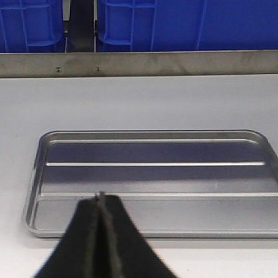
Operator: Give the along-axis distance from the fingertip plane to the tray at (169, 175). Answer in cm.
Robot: 23.4cm or so.
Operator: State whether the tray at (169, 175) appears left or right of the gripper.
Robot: Right, I think.
